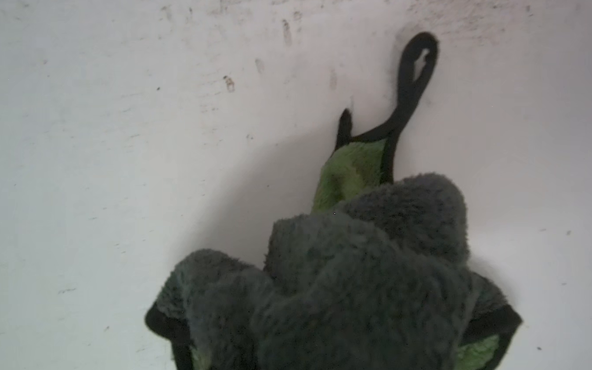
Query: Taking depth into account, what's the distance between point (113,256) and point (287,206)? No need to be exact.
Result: It's about 9 cm.
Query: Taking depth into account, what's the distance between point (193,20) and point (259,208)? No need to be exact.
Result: It's about 10 cm.
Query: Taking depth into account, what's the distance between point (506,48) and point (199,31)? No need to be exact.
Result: It's about 16 cm.
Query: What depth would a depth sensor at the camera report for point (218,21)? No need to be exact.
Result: Roughly 16 cm.
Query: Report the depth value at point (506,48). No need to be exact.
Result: 15 cm.
